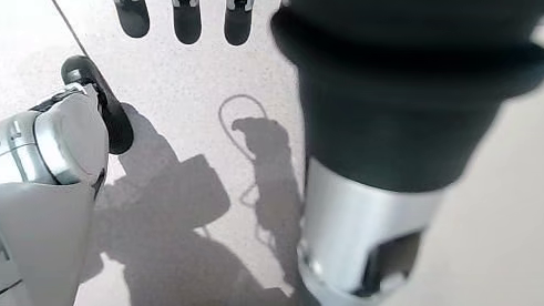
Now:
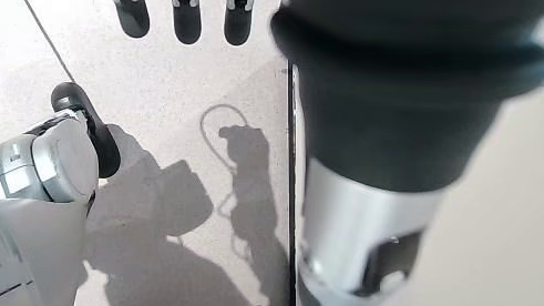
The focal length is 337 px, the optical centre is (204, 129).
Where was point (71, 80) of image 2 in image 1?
[84, 54]
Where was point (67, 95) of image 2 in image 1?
[77, 68]
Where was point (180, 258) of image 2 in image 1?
[195, 238]
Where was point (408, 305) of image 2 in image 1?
[442, 285]
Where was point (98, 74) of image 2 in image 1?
[109, 47]
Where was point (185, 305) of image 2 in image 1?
[201, 285]
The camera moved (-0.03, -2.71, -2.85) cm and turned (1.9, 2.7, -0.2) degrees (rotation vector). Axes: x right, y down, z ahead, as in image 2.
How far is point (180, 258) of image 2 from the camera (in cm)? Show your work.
In image 1: (195, 238)
Lens distortion: small
With the camera's turn undone = (195, 238) rotated by (-1.9, -2.7, 0.2) degrees = (178, 251)
Disparity in y = 251 − 258 = -7 px, too small to triangulate
Depth by eye ≈ 74.7 cm
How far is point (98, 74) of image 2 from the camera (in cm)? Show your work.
In image 1: (109, 47)
Lens distortion: small
With the camera's turn undone = (109, 47) rotated by (-1.9, -2.7, 0.2) degrees = (93, 57)
Disparity in y = 57 − 74 = -17 px
Pixels from centre = 57 − 129 = -72 px
Depth = (focal length × move down − pixels from centre × move ahead) ÷ disparity = (337 × (-2.71) − (-72) × (-2.85)) ÷ (-17) = (-913.27 − 205.2) ÷ (-17) = -1118.47 ÷ (-17) = 65.8 cm
